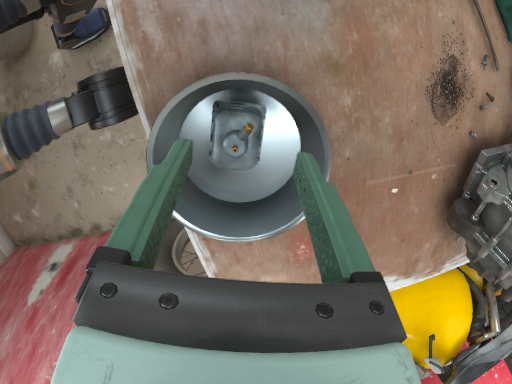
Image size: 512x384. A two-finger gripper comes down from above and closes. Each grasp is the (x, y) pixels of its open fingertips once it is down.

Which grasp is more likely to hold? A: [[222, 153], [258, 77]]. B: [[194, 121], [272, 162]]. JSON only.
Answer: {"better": "B", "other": "blocked"}

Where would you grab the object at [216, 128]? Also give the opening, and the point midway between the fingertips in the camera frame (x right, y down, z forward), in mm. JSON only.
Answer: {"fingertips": [[200, 131], [274, 140]], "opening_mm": 68, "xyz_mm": [-17, -50, 232]}

